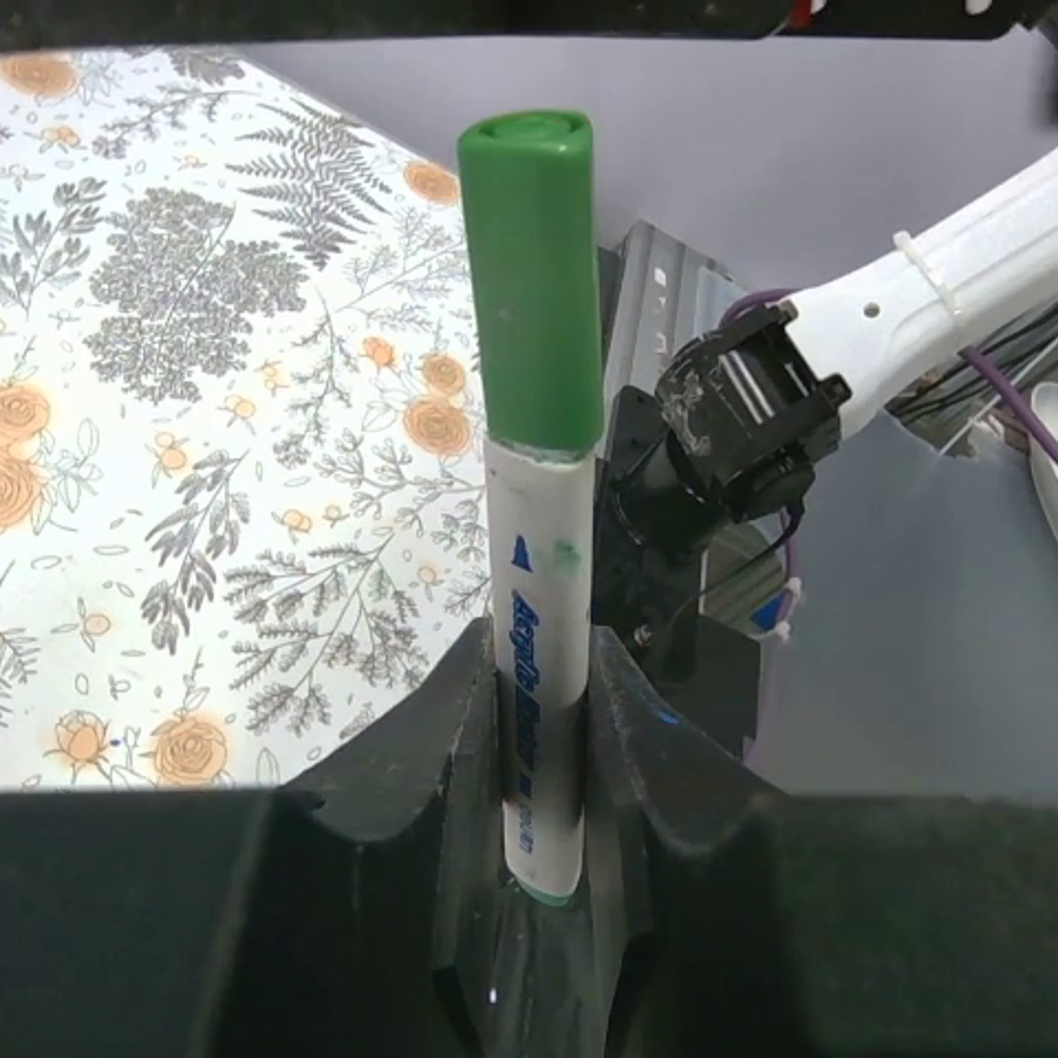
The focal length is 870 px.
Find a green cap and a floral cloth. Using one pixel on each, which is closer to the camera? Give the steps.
Green cap: at (527, 164), depth: about 7.1 cm
Floral cloth: at (175, 474), depth: about 39.3 cm
Comparison: 7.1 < 39.3
Closer to the camera: green cap
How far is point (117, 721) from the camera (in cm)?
32.9
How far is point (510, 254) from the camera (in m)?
0.077
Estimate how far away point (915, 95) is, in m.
0.586
